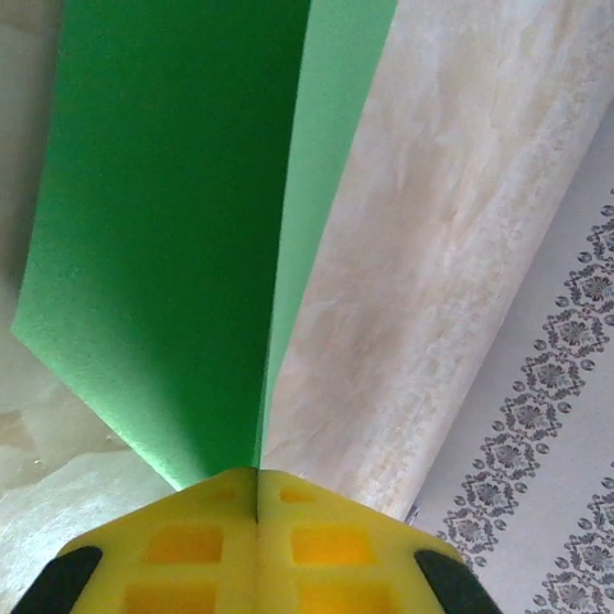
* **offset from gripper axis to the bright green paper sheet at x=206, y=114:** left: 8 mm and up: 65 mm
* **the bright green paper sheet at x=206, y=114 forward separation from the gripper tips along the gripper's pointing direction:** 12 mm
